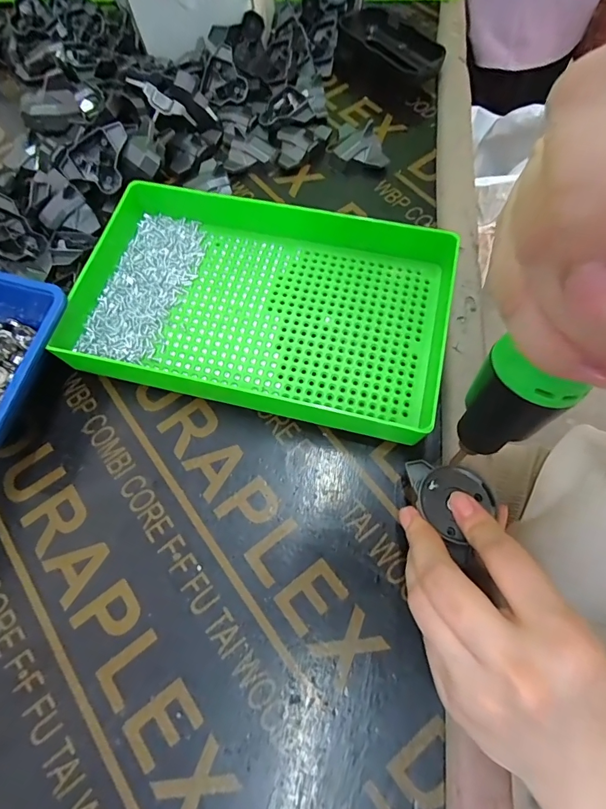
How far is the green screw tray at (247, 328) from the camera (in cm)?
28.1
